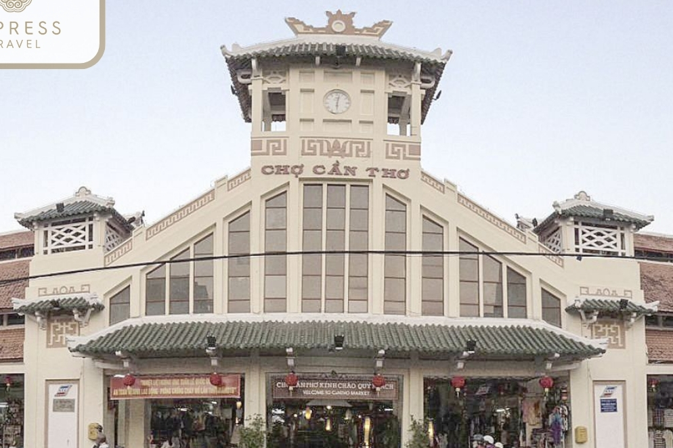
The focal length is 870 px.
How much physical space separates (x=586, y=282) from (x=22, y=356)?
18.0 meters

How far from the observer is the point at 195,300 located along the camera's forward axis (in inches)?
1036

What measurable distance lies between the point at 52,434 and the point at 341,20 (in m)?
15.8

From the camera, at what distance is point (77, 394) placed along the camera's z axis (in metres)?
26.7

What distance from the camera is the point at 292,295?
2592cm

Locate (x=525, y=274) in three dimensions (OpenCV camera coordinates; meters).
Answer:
(5.83, 1.55, 26.73)

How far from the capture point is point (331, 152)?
26.7 metres

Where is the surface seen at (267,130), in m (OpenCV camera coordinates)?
(-2.40, -3.24, 30.20)

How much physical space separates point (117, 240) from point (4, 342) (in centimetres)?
507

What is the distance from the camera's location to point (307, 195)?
87.6 ft

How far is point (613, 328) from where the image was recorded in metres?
26.9

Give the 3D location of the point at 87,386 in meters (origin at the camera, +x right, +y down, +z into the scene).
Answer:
(-7.61, 4.97, 26.57)

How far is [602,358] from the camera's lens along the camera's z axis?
1048 inches

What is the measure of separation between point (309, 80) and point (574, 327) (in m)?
11.2

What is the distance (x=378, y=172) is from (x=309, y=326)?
5211 mm

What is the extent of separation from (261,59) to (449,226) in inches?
308

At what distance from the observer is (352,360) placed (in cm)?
2546

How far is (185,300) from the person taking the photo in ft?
86.6
